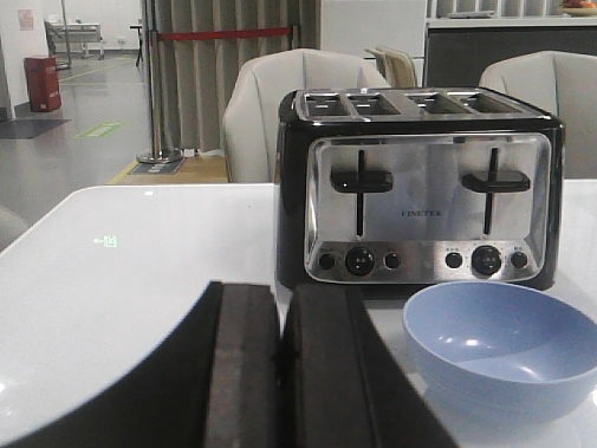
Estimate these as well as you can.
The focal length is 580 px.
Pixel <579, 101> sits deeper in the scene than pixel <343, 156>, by 89.7 centimeters.
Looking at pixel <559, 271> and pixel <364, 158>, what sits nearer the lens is pixel <364, 158>.
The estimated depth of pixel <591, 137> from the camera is 140.5 centimeters.
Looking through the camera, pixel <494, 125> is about 50.8 centimeters away.
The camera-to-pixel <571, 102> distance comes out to 141.1 centimeters.
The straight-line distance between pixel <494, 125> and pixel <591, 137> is 104.9 centimeters.
